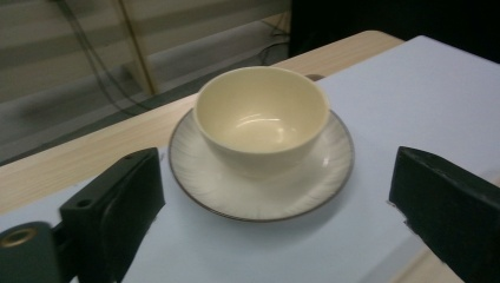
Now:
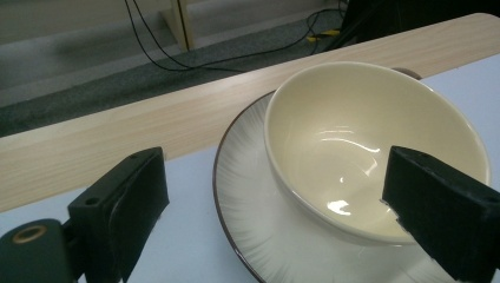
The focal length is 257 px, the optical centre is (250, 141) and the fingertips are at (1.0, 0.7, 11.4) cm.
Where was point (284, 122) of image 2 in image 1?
[211, 114]
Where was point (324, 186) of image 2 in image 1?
[252, 143]
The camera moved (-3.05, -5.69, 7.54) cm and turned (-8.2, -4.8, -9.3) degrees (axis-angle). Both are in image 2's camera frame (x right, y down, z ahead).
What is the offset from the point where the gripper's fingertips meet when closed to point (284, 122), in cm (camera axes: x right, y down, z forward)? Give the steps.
Match in image 1: (211, 114)
Lens distortion: small
Without the rotation = (211, 114) rotated by (8.2, 4.8, 9.3) degrees = (240, 72)
Parallax in y = 72 - 122 = -50 px
Pixels from centre = 72 - 141 = -69 px
Depth = (focal length * move down - pixels from centre * move ahead) / parallax = (257 * (-5.69) - (-69) * 7.54) / (-50) = (-1462.33 - (-520.26)) / (-50) = -942.07 / (-50) = 18.8 cm
Right of the camera = (x - centre x) * depth / focal length = (284 - 250) * 18.8 / 257 = 2.5 cm
Down from the camera = (y - centre y) * depth / focal length = (122 - 141) * 18.8 / 257 = -1.4 cm
From the fingertips = (right, down, depth) - fingertips = (2.5, -1.4, 18.8) - (1.0, 0.7, 11.4) = (1.5, -2.1, 7.4) cm
Between the fingers? no
